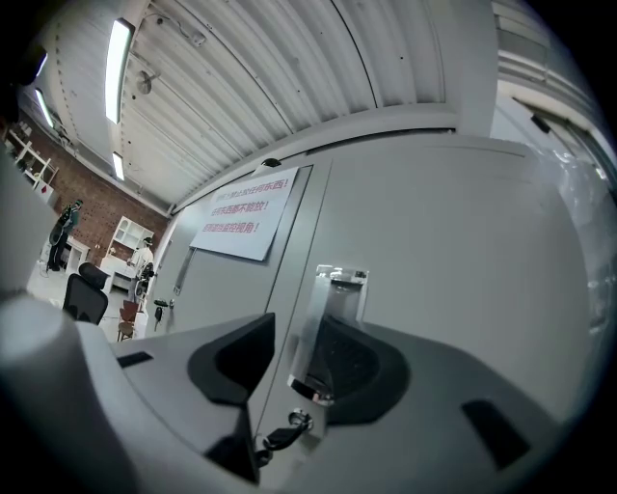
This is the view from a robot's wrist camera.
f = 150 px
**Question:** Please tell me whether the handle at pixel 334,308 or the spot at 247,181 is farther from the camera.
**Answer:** the spot at 247,181

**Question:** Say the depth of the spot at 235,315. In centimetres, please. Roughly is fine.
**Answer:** 14 cm

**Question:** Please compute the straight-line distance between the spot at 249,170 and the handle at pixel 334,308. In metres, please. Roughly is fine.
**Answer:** 1.65 m

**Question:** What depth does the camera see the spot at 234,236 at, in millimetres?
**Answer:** 195 mm

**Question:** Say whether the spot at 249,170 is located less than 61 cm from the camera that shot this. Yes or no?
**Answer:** no

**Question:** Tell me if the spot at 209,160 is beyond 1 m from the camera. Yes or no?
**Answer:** yes

